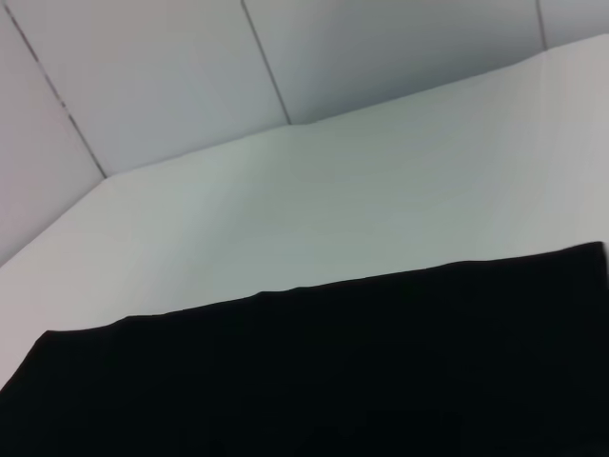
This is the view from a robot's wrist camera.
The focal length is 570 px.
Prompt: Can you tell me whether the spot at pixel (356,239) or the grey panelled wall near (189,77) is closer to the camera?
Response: the spot at pixel (356,239)

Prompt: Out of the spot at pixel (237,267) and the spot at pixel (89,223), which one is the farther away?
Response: the spot at pixel (89,223)

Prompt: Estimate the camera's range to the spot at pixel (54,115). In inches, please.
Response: 41.4 inches

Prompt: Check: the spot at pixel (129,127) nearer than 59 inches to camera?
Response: yes

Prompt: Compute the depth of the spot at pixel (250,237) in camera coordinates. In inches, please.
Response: 25.6 inches

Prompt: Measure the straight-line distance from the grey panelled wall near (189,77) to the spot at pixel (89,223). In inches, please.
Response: 11.5 inches

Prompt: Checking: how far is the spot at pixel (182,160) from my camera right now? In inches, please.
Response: 41.4 inches

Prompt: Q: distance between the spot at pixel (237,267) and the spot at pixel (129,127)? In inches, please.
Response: 22.7 inches

